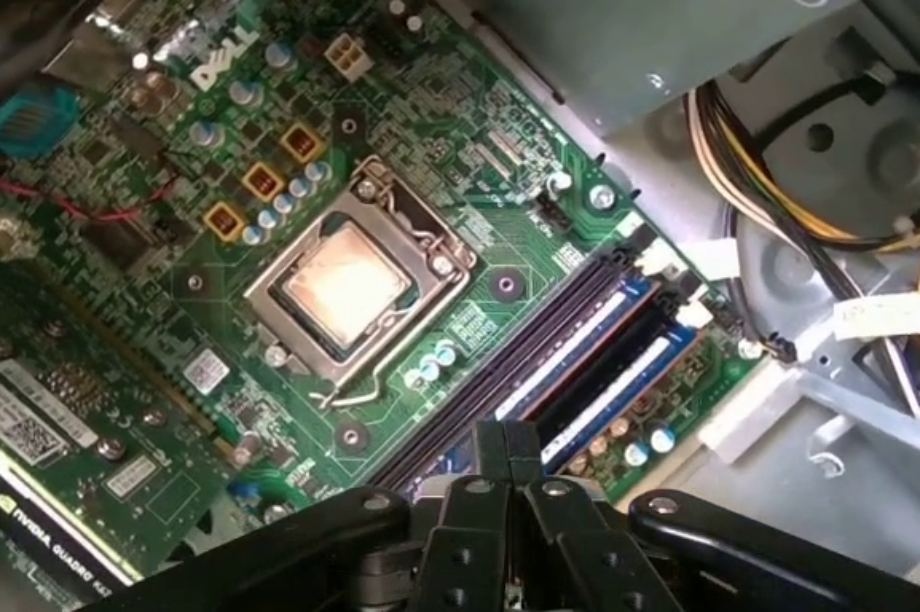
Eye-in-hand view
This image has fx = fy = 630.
> Suppose the image were accidentally flipped left-to-right. On which side of centre would the motherboard at (311, 246) then be, right or left?
Right
> From the viewpoint of someone looking back toward the camera, is the motherboard at (311, 246) on their left or right?
Right
